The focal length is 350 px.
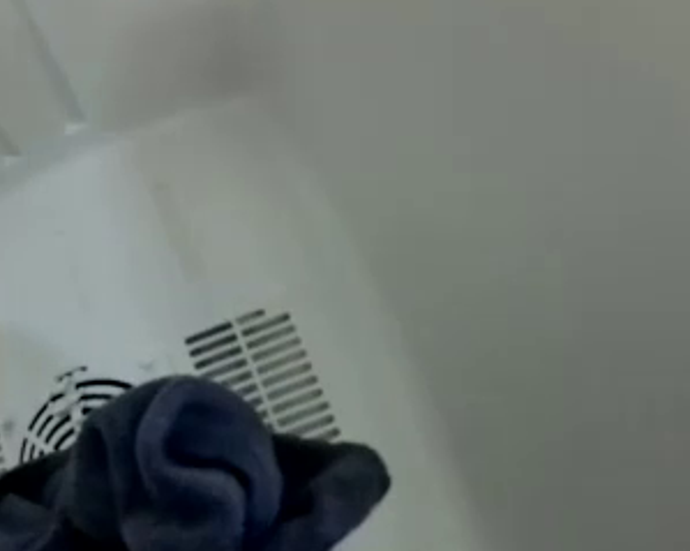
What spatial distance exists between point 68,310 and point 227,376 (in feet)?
0.251

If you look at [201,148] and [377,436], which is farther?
[201,148]

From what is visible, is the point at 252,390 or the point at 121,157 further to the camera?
the point at 121,157

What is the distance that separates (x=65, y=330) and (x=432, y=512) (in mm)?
163

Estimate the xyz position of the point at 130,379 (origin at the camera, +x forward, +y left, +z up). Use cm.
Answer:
(10.8, 7.8, -3.6)

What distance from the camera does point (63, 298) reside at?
0.116 m

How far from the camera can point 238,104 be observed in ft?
0.552

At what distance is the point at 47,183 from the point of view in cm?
13.9

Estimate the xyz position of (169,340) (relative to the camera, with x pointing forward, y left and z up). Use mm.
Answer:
(119, 65, -22)

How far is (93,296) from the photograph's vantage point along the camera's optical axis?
120mm

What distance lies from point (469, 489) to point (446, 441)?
0.020 meters

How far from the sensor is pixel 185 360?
0.383 ft

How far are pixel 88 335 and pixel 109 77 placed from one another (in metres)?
0.124

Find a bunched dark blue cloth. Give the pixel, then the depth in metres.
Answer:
(199, 494), 0.060 metres

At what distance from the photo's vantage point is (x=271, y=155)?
0.161m

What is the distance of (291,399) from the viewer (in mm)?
120

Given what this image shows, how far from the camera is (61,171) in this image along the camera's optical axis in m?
0.143

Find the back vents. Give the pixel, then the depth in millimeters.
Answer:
(259, 372), 121 millimeters
